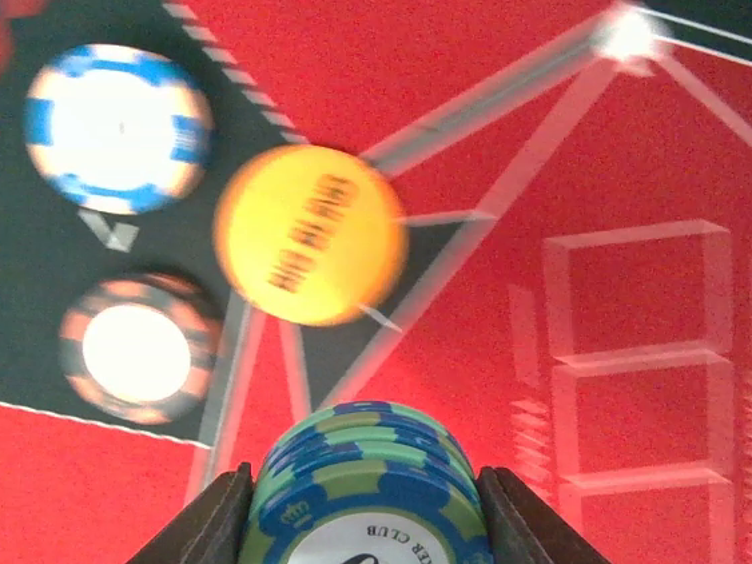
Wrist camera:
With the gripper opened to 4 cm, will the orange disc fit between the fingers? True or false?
False.
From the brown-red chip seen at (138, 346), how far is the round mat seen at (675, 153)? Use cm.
Approx. 15.5 cm.
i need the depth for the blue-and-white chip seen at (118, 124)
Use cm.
Approx. 12.6 cm.
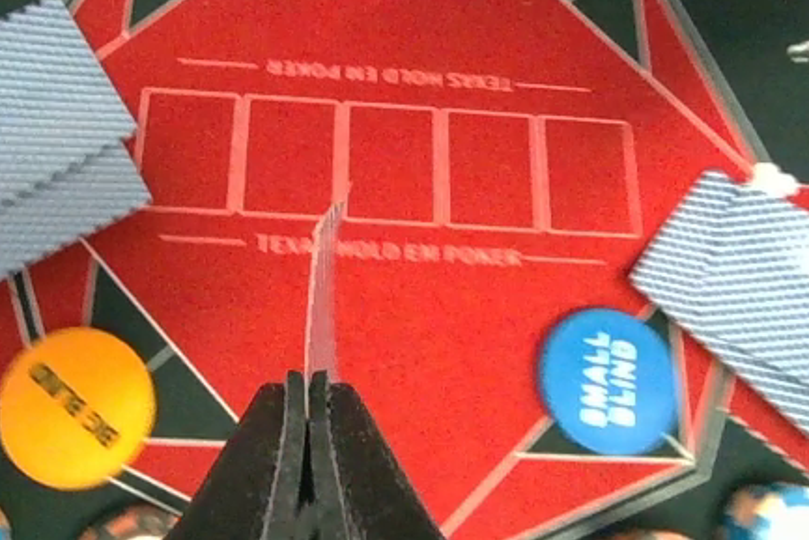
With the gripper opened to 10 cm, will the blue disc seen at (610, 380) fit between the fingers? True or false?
True.
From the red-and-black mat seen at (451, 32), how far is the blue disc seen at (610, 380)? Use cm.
Approx. 13.9 cm.
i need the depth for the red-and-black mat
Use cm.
Approx. 28.8 cm.
